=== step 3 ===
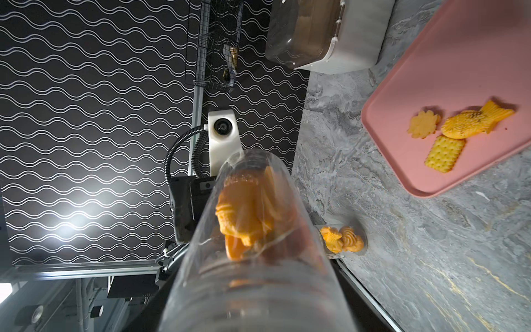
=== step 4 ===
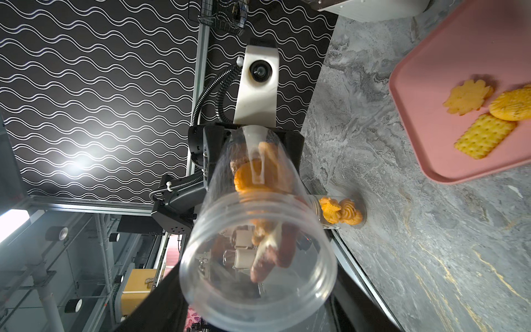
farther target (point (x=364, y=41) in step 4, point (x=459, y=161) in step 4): point (x=364, y=41) in step 4
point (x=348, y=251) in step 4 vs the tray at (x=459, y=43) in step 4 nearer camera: the tray at (x=459, y=43) in step 4
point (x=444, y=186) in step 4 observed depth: 265 mm
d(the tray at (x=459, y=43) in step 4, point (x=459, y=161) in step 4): 157 mm
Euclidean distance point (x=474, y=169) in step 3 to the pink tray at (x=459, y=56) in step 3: 152 mm
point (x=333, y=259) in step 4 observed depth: 71 mm
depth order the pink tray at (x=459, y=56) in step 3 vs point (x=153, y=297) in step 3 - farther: the pink tray at (x=459, y=56) in step 3
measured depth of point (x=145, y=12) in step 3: 562 mm
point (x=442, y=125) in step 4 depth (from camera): 273 mm
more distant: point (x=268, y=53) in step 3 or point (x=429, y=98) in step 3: point (x=268, y=53) in step 3
